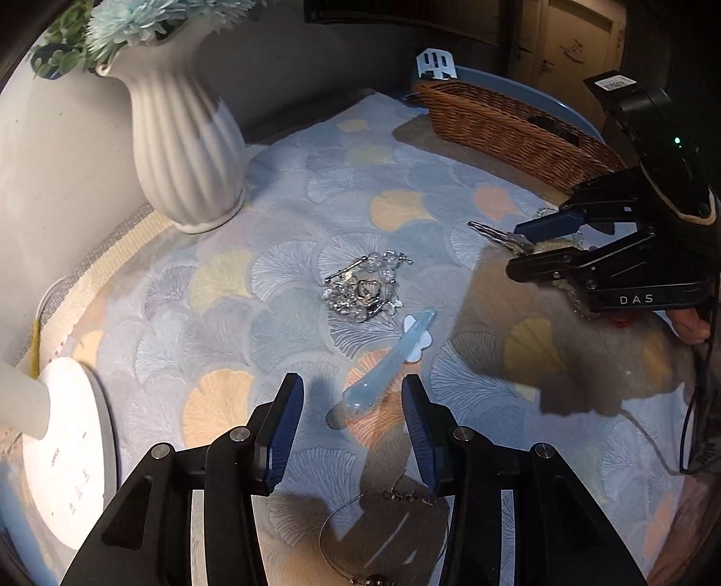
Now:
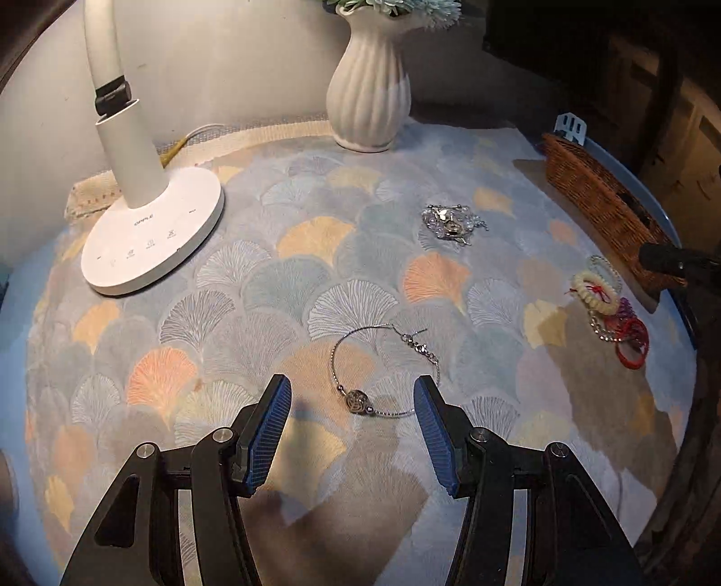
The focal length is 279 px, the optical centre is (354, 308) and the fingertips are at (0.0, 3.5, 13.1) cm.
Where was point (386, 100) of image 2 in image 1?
[207, 151]
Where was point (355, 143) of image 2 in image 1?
[201, 222]
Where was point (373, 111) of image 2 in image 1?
[197, 173]
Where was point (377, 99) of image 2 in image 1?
[195, 156]
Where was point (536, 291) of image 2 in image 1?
[507, 317]
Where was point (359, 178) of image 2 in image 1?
[224, 278]
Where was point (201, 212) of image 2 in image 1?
[92, 434]
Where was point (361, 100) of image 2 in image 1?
[176, 168]
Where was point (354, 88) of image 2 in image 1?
[160, 157]
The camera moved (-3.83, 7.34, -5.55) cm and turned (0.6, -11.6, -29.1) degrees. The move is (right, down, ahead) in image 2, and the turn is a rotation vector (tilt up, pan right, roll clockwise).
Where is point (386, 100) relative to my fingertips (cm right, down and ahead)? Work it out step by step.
In image 1: (207, 151)
Lens distortion: too large to triangulate
Depth ≈ 22.0 cm
Right of the camera ≈ 3.2 cm
Down from the camera ≈ -20.7 cm
From the fingertips = (right, down, depth) − fingertips = (3.2, -20.7, 22.0) − (0.0, 3.5, 13.1) = (3.2, -24.2, 8.9) cm
If I closed now, would that point be between the fingertips? no
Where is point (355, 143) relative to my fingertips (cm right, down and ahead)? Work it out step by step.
In image 1: (201, 222)
Lens distortion: too large to triangulate
Depth ≈ 27.5 cm
Right of the camera ≈ 0.1 cm
Down from the camera ≈ -18.6 cm
From the fingertips = (right, down, depth) − fingertips = (0.1, -18.6, 27.5) − (0.0, 3.5, 13.1) = (0.1, -22.1, 14.4) cm
If I closed now, would that point be between the fingertips? no
